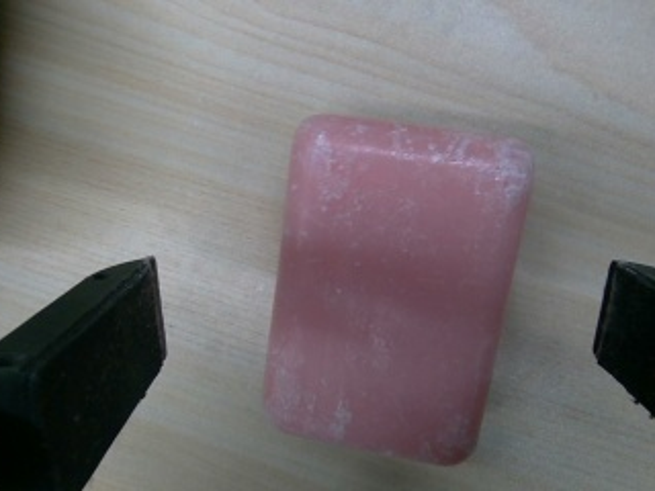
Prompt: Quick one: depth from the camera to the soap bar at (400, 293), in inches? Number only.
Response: 3.8

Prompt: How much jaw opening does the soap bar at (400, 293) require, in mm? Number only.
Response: 50

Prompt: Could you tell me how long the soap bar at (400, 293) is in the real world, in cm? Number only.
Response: 7.4

